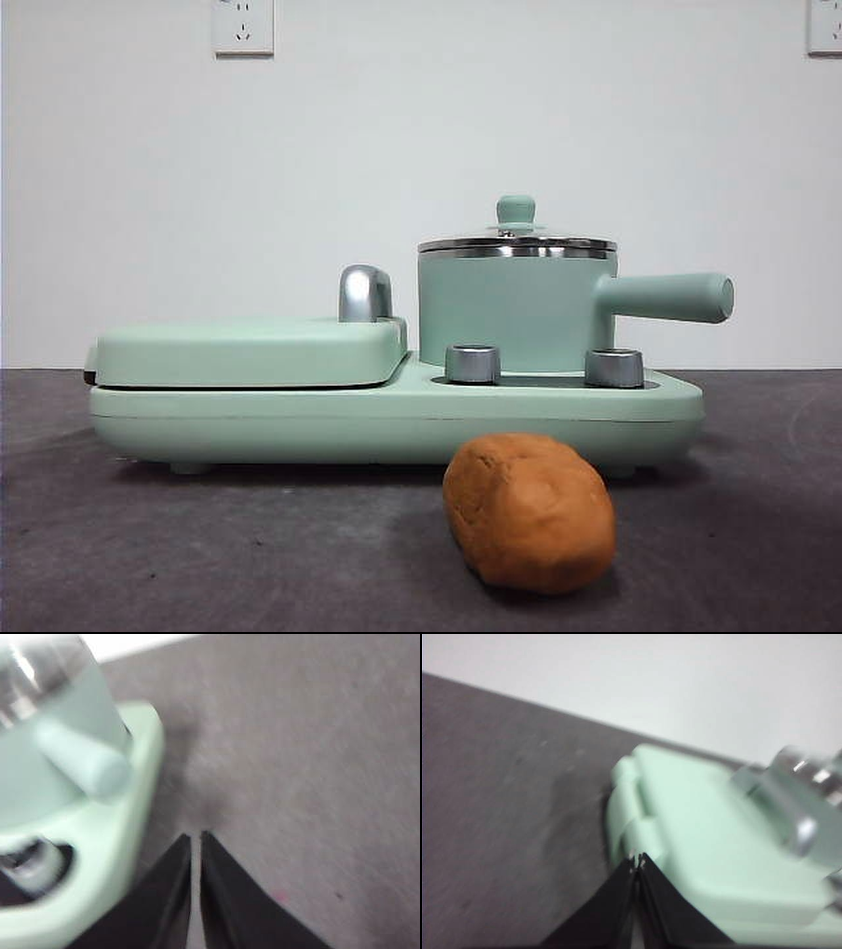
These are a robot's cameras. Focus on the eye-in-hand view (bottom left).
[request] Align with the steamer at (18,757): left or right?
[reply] Left
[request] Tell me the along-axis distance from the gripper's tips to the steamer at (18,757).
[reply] 167 mm
